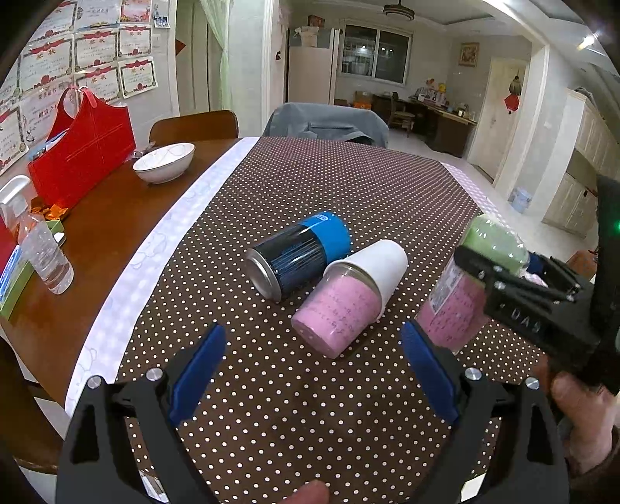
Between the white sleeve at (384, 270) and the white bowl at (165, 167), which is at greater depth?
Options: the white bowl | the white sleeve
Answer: the white bowl
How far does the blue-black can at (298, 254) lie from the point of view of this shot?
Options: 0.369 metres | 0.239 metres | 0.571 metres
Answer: 0.239 metres
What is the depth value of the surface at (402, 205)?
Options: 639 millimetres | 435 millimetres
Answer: 435 millimetres
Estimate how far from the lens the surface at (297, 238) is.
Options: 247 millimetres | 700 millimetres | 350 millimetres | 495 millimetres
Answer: 247 millimetres
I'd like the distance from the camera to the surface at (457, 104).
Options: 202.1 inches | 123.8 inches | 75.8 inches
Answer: 123.8 inches
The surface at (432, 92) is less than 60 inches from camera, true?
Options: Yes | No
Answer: No
